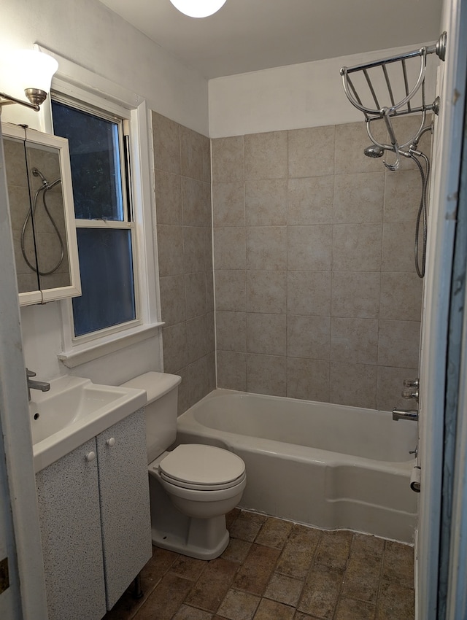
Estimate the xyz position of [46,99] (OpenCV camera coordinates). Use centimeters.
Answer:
(-73, -82, 167)

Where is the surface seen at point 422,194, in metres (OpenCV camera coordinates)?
(1.04, -0.63, 2.37)

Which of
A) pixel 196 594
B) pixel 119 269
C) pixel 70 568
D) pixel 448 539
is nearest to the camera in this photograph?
pixel 448 539

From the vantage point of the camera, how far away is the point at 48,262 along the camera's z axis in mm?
1703

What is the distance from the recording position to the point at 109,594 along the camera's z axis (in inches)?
64.0

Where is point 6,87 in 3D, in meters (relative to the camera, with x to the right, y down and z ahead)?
(-0.80, -0.78, 1.51)

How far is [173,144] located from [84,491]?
1923mm

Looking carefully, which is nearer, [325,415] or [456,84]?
[456,84]

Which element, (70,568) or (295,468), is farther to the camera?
(295,468)

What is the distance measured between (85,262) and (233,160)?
1.39m

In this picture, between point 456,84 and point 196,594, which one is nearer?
point 456,84

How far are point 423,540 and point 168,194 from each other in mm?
2229

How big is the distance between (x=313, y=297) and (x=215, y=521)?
1492 millimetres

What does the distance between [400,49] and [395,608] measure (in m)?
2.83

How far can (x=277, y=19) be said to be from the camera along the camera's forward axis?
2.12 meters

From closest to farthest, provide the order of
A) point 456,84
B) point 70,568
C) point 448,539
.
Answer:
point 456,84 < point 448,539 < point 70,568

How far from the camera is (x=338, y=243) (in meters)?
2.76

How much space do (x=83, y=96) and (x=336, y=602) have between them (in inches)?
96.4

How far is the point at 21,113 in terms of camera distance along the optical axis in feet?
5.18

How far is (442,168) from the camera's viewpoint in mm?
521

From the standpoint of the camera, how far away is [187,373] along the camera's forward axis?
2824 millimetres

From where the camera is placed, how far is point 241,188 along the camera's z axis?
295cm

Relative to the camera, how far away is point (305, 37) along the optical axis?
91.4 inches
